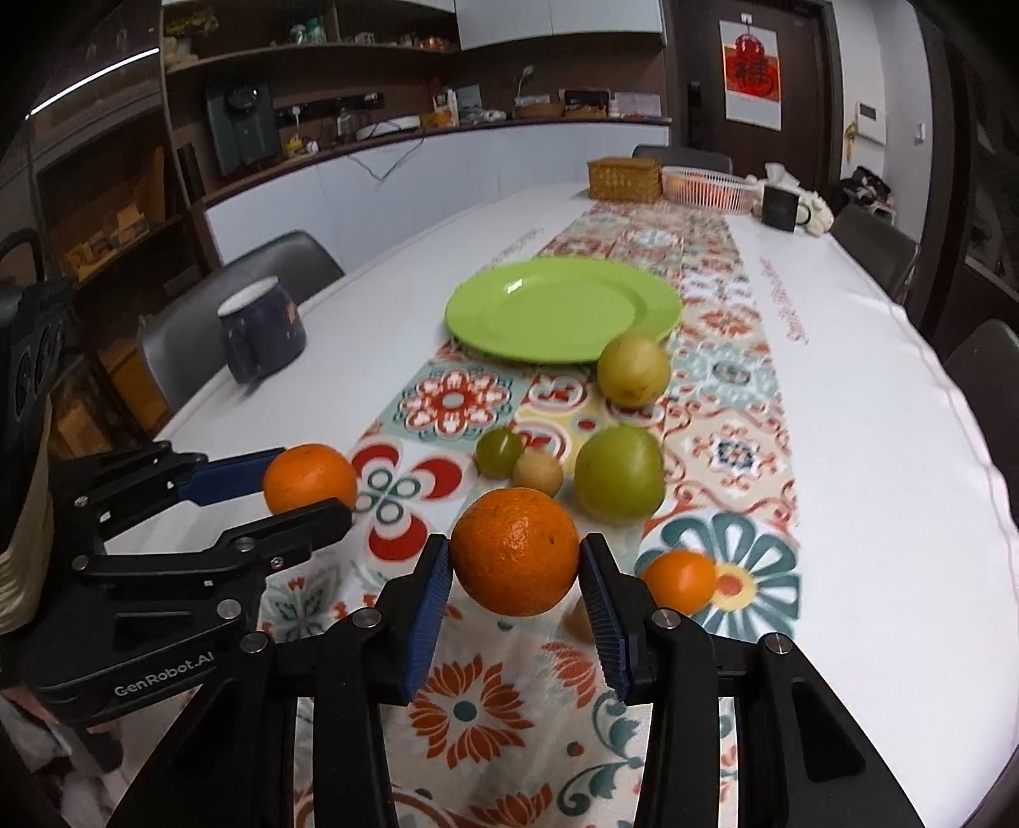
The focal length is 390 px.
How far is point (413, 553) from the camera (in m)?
0.20
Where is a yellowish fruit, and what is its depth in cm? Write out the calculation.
Position in the image: (635, 369)
Opposite edges: (601, 354), (666, 387)
Size in pixels = √((666 − 601)² + (387 − 354)²) = 73 px
True size ≈ 4.6 cm
Distance = focal length × true size ÷ size in pixels = 390 × 4.6 ÷ 73 = 24.6 cm
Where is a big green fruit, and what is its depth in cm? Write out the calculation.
Position in the image: (621, 467)
Opposite edges: (616, 426), (621, 523)
Size in pixels = √((621 − 616)² + (523 − 426)²) = 97 px
True size ≈ 4.6 cm
Distance = focal length × true size ÷ size in pixels = 390 × 4.6 ÷ 97 = 18.5 cm
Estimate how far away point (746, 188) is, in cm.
65.3
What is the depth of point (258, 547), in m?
0.10
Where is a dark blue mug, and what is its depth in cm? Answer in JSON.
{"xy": [263, 337], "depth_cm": 32.9}
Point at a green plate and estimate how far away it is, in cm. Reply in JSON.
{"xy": [549, 309], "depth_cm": 36.5}
